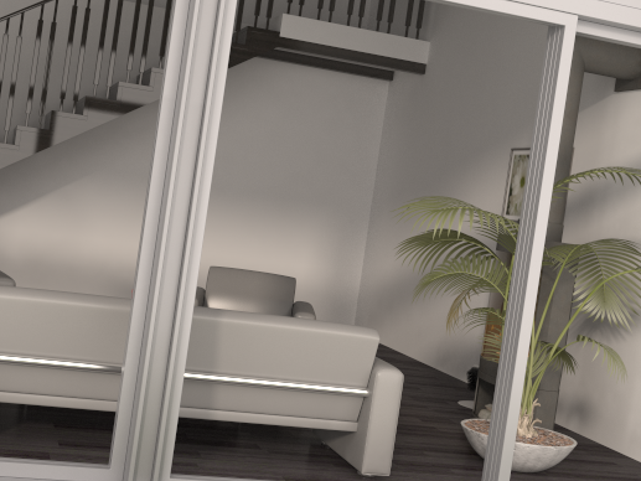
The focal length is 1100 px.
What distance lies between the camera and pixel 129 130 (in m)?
10.9

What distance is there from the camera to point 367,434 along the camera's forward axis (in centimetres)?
514

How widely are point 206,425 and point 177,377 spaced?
1.55m

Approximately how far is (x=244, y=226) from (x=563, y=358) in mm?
5526

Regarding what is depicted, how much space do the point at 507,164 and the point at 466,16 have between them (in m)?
1.83

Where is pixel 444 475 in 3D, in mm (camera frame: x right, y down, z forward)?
(618, 1173, 5507)

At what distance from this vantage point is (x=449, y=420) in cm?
709

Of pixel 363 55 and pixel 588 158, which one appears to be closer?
pixel 588 158

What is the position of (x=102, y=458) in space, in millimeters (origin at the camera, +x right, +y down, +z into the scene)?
(-967, 964, 4859)

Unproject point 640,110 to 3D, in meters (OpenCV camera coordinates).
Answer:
(2.06, -0.84, 7.11)

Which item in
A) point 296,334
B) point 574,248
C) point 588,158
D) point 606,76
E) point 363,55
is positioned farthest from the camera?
point 363,55

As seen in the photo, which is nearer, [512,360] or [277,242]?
[512,360]

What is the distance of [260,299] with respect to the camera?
792 centimetres

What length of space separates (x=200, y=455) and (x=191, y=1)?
2.13 m

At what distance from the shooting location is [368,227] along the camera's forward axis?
11.7m

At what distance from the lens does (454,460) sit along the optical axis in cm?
590

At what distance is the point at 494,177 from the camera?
9.00m

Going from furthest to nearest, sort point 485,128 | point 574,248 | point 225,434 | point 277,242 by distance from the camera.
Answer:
point 277,242 > point 485,128 > point 574,248 > point 225,434

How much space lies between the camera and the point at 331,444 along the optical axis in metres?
5.59

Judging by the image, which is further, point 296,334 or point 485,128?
point 485,128

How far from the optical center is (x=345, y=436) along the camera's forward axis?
17.7 ft

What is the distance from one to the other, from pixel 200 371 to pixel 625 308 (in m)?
3.20

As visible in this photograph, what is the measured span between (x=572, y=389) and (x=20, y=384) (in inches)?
160
